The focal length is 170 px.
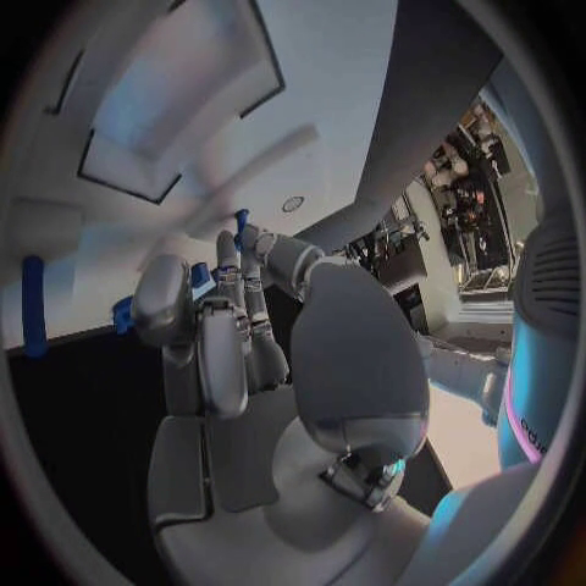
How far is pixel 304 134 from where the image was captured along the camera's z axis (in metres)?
0.084

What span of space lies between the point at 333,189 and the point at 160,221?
0.548 ft

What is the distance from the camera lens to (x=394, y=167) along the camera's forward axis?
0.170 m

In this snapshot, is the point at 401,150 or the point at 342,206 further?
the point at 342,206

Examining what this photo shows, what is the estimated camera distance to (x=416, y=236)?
115.3 centimetres

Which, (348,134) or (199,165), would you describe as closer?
(199,165)

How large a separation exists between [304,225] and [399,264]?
146.6 cm

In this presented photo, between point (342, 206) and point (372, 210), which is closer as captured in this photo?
point (342, 206)

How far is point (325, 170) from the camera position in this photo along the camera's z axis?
0.126m

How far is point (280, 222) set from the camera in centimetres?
17.9

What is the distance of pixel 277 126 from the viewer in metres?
0.072

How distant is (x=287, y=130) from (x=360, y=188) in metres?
0.164

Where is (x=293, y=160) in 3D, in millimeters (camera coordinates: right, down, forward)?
(4, -73, 100)

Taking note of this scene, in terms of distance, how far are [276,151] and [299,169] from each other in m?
0.030

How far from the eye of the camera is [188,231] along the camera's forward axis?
0.114m

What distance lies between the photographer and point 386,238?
1241mm

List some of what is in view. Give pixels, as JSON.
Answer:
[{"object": "board", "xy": [145, 75]}]

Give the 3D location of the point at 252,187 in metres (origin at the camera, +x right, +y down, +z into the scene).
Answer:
(-0.025, -0.058, 0.103)
